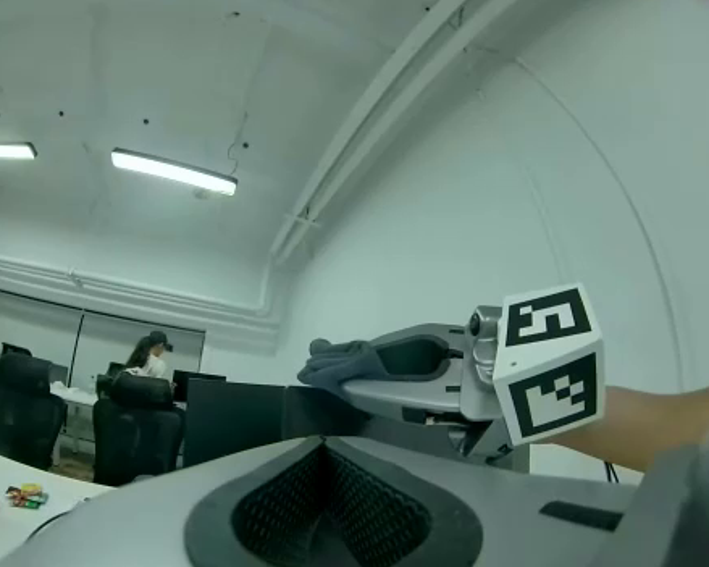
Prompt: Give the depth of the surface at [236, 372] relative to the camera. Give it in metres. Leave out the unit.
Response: 2.8

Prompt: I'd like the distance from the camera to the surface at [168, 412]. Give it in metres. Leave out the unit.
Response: 1.0

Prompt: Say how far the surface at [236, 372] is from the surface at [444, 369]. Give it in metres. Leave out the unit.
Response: 3.3

